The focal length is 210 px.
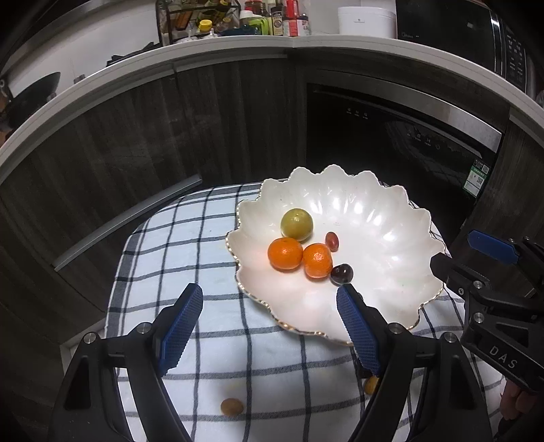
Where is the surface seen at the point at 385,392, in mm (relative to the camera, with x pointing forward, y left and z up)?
(42, -35, -49)

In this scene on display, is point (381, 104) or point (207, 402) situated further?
point (381, 104)

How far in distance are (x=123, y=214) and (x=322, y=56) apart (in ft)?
2.433

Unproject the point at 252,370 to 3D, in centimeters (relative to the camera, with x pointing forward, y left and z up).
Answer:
(19.6, 2.0, -15.4)

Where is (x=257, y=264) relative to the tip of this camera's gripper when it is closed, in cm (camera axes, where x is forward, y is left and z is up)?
(13.6, 1.6, -0.7)

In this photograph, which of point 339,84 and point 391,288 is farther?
point 339,84

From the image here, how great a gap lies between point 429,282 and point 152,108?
24.83 inches

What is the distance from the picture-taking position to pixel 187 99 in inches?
16.77

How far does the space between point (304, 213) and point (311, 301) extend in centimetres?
12.2

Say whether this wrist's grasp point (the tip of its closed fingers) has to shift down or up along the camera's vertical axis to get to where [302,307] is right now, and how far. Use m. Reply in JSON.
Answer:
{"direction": "down", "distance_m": 0.056}

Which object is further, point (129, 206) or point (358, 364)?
point (129, 206)

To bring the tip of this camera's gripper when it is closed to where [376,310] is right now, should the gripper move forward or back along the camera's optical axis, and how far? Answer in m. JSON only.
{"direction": "back", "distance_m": 0.044}

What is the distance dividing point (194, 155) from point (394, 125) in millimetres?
551

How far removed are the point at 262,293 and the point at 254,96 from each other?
22.43 inches

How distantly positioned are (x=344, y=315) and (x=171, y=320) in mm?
87

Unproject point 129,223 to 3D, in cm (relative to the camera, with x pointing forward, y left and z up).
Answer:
(51.3, 41.1, 2.4)

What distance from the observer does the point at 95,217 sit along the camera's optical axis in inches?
16.95

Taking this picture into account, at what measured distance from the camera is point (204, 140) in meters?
0.531

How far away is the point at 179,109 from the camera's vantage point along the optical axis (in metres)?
0.432

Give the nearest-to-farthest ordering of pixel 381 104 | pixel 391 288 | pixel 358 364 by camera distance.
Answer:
1. pixel 358 364
2. pixel 391 288
3. pixel 381 104

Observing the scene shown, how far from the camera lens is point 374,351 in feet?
0.209

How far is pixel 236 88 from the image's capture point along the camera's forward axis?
1.590 feet

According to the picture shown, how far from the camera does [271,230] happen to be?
316 millimetres

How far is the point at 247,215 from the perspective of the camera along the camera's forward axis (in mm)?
290

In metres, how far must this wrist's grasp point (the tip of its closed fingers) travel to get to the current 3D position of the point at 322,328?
0.109

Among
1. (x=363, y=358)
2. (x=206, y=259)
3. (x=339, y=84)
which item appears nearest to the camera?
(x=363, y=358)

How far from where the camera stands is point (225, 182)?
0.666 metres
